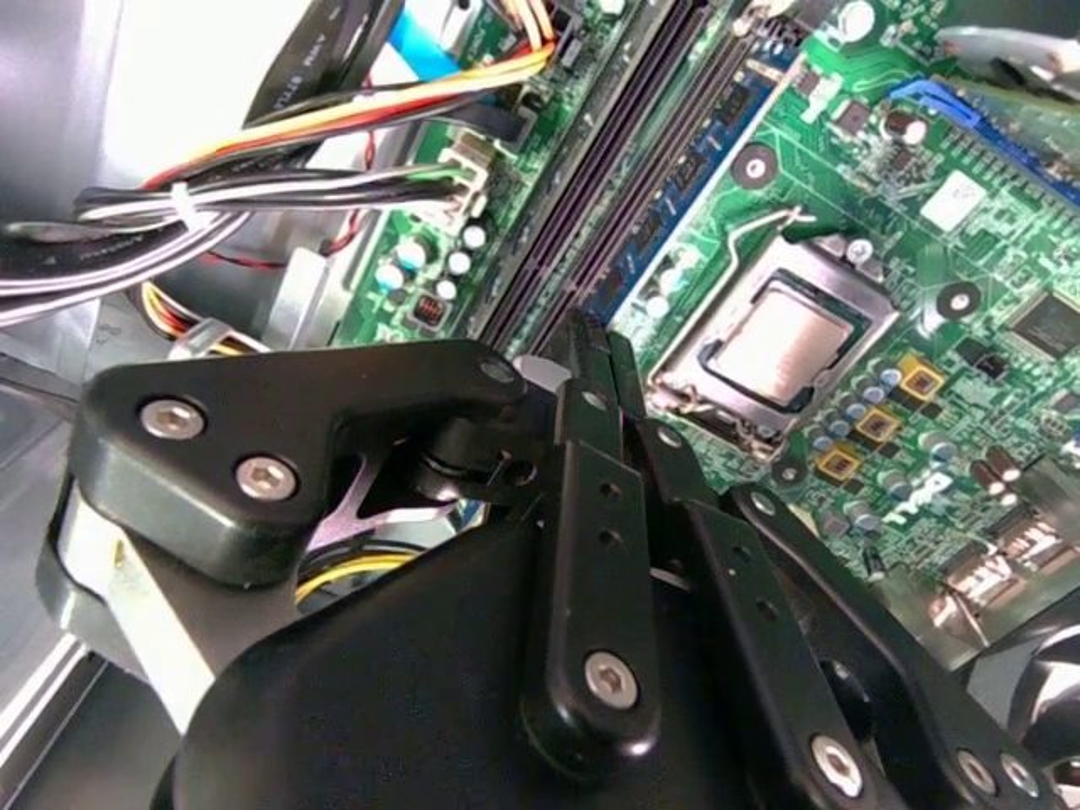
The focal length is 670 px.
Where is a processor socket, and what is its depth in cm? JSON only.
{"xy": [782, 333], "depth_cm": 19.7}
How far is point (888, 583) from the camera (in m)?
0.255
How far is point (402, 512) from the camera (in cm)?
11.5
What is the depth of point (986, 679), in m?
0.198
